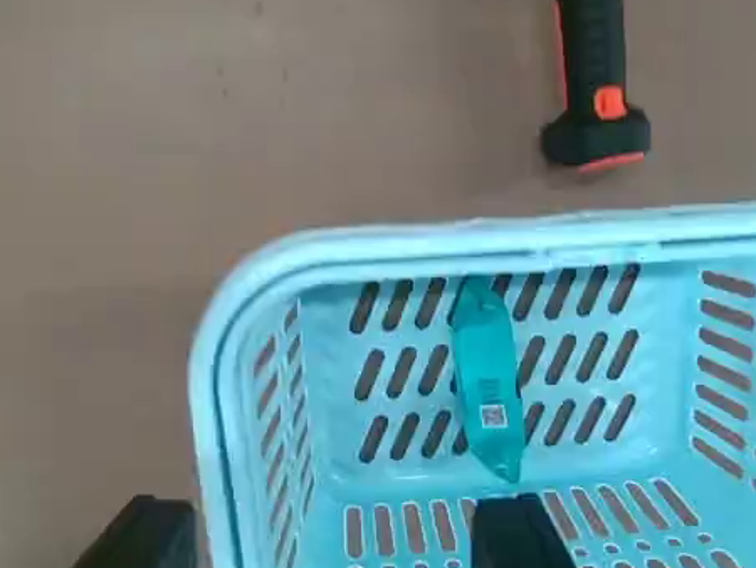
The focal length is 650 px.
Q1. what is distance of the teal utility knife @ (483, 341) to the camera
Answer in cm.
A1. around 39.4 centimetres

